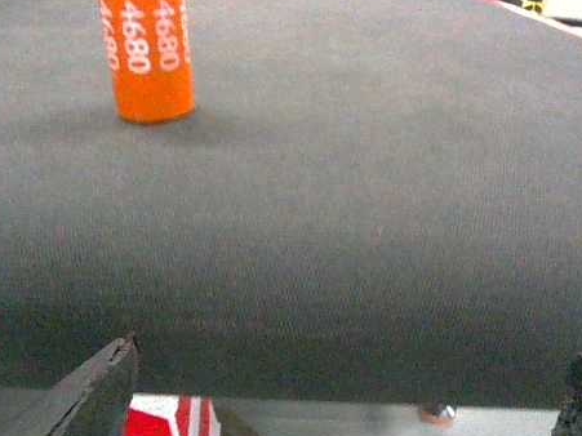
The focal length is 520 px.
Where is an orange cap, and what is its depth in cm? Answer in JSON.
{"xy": [145, 39], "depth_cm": 27.6}
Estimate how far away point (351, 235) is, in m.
0.214
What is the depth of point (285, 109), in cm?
33.4
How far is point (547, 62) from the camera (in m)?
0.473
